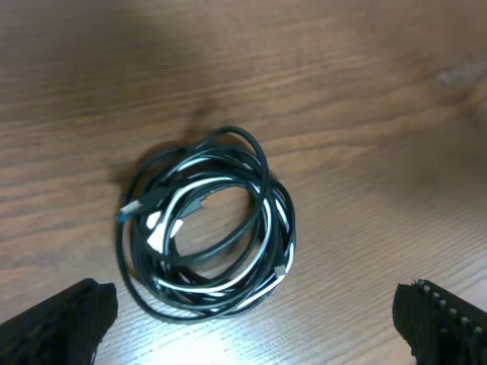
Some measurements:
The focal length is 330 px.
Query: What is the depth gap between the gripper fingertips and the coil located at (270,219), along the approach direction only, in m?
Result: Still 0.133m.
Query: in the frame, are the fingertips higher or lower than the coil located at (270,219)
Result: In the frame, the fingertips appear lower than the coil located at (270,219).
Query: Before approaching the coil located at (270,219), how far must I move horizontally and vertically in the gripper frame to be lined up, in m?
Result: It's 0.010m to the right and 0.057m down.
